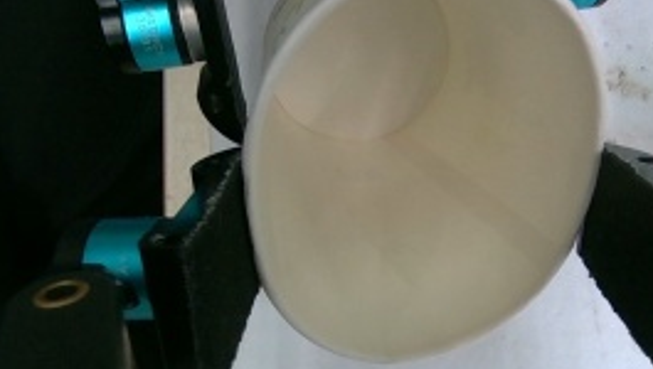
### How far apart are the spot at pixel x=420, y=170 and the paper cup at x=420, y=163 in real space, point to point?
3 mm.

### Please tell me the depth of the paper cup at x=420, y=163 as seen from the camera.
148 mm.

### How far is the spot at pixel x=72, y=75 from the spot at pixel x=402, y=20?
247 mm.

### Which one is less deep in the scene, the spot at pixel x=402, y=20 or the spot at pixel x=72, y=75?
The spot at pixel x=402, y=20.

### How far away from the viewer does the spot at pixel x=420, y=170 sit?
146 mm.

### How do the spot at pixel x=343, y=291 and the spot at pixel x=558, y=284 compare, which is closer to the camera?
The spot at pixel x=343, y=291.

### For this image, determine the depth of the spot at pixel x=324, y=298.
99 mm.

